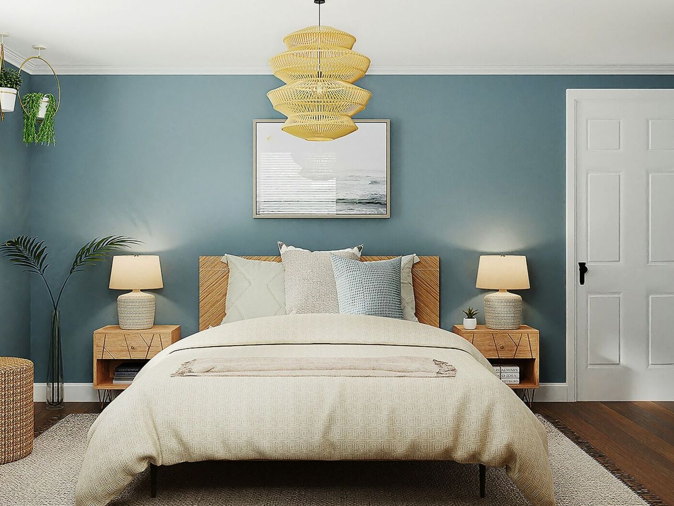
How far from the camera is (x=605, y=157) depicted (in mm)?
4915

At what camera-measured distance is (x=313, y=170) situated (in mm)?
4837

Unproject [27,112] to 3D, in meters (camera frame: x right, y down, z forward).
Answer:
(-2.06, -0.94, 4.26)

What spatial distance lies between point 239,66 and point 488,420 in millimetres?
3246

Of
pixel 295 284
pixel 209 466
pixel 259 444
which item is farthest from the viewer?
pixel 295 284

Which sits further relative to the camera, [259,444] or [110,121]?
[110,121]

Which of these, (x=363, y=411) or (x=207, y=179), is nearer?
(x=363, y=411)

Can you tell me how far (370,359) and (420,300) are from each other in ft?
5.79

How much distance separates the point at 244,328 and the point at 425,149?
84.8 inches

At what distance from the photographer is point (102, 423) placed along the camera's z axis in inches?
109

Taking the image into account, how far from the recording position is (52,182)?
4800mm

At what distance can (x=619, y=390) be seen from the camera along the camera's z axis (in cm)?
495

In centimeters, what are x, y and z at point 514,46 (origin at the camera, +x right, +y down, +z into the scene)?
(120, -140, 443)

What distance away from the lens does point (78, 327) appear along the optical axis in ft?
15.8

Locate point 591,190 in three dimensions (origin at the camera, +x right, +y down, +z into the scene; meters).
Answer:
(1.91, -0.47, 4.92)

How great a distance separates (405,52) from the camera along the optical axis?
4502 millimetres

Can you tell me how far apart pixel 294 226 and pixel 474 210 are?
4.49 feet

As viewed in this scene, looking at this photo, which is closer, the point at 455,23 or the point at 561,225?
the point at 455,23

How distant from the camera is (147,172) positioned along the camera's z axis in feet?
15.9

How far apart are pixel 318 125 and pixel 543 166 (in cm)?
253

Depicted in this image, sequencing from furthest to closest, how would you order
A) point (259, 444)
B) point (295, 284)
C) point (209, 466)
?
point (295, 284) → point (209, 466) → point (259, 444)

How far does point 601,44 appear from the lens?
14.3 feet

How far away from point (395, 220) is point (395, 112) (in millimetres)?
812
